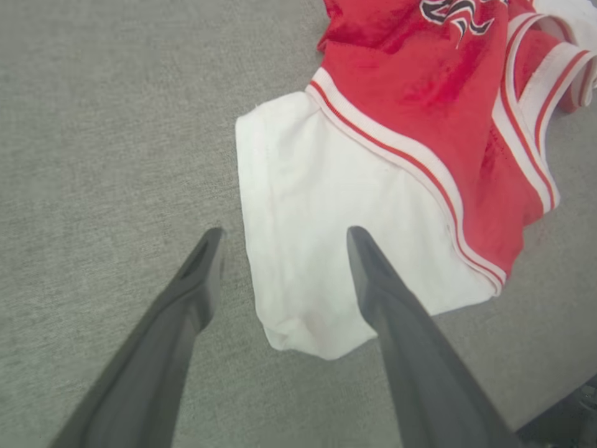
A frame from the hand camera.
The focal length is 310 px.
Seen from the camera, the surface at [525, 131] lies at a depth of 0.18 m.
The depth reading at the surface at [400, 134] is 0.17 m.
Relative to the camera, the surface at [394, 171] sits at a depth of 0.17 m.
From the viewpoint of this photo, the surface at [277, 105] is 0.17 m away.
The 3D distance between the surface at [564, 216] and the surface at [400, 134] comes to 0.13 m.
